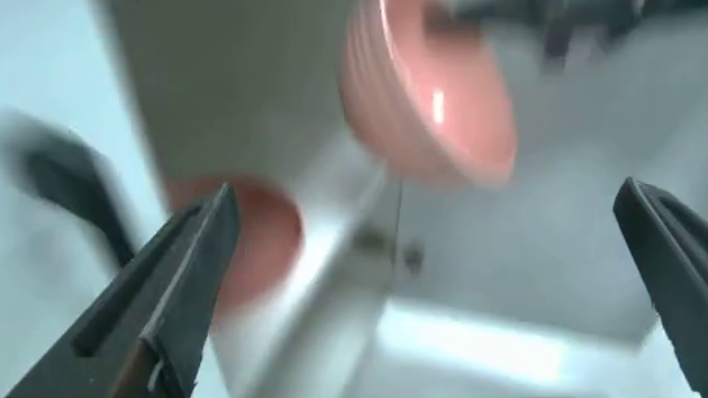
> What depth would a depth sensor at the camera report for pixel (594,122)? No need to be exact.
52 centimetres.
> Out of pixel (599,166) and pixel (647,66), which is closer in?
Pixel (647,66).
> Estimate how far from the lens pixel (402,209) is. No need to be exact.
67 centimetres.
> Is it more than 40 centimetres from the camera to pixel (657,169)?
Yep.
> Quick one: depth of pixel (694,255)? No need to be exact.
9 centimetres.
